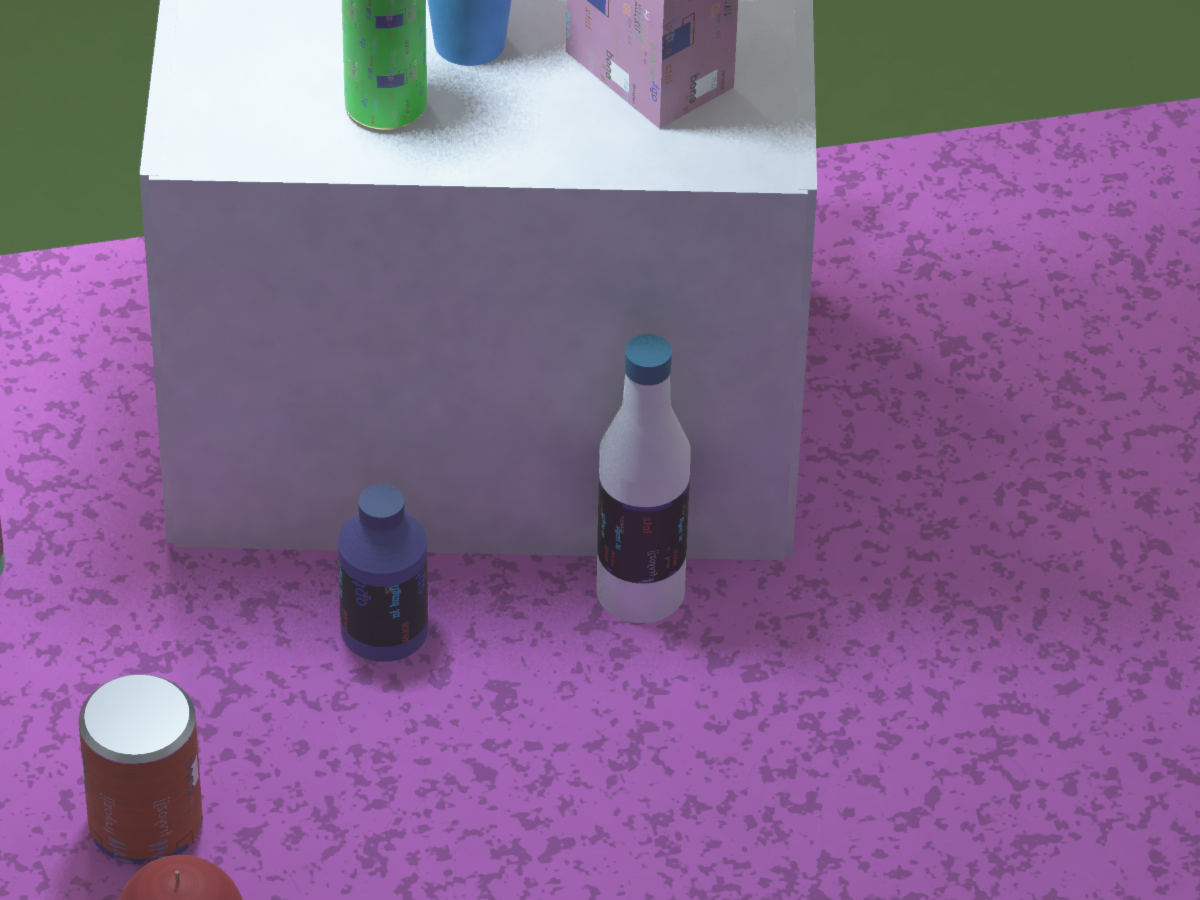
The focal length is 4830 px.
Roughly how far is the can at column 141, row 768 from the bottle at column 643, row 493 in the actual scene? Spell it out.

Thirty-eight centimetres

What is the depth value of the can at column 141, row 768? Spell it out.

Three hundred three centimetres

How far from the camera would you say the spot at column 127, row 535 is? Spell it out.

Three hundred thirty centimetres

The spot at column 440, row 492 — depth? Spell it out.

Three hundred twenty-five centimetres

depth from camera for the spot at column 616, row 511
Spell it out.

Three hundred nineteen centimetres

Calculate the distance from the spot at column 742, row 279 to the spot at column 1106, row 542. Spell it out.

Thirty-seven centimetres

